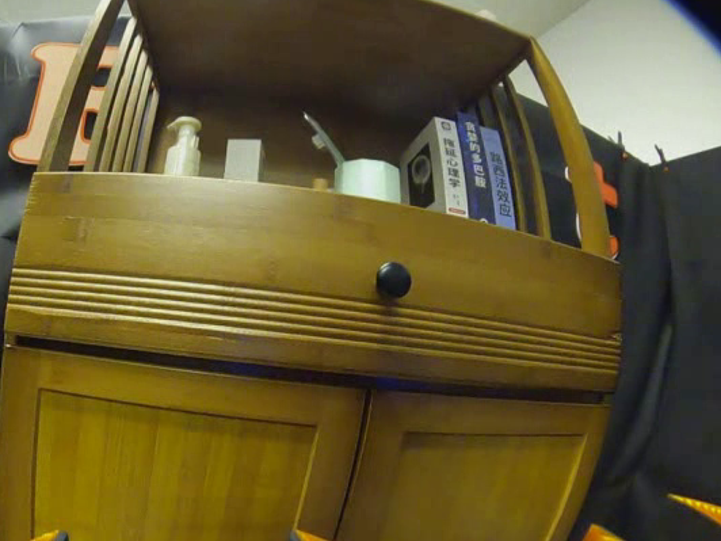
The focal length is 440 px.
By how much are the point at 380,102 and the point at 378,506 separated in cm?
71.8

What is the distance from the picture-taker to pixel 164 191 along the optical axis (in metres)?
0.296

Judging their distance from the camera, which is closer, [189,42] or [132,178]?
[132,178]

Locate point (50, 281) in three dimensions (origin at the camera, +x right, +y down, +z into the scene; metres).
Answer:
(-0.215, 0.002, 0.249)

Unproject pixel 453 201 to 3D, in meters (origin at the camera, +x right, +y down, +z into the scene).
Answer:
(0.124, -0.100, 0.546)

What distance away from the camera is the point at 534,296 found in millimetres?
379

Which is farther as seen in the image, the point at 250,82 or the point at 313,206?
the point at 250,82

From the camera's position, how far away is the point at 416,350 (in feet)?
1.066

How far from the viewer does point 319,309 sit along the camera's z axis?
309mm

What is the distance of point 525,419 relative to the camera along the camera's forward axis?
0.350 metres

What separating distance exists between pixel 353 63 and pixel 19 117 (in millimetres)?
626

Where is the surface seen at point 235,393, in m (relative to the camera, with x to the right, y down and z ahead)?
(-0.084, 0.097, 0.279)

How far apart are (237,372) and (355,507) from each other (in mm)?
148

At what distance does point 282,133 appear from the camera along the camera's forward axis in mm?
728

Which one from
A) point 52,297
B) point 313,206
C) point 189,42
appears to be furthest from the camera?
point 189,42

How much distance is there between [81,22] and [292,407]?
38.62 inches

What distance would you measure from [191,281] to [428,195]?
1.338ft

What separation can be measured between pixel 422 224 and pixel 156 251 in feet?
0.691

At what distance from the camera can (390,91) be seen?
72.7 centimetres

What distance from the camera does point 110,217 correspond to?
0.909ft

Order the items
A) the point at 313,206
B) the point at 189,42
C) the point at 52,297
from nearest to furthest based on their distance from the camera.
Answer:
1. the point at 52,297
2. the point at 313,206
3. the point at 189,42

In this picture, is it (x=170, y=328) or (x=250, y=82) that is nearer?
(x=170, y=328)

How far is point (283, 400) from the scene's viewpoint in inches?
11.40
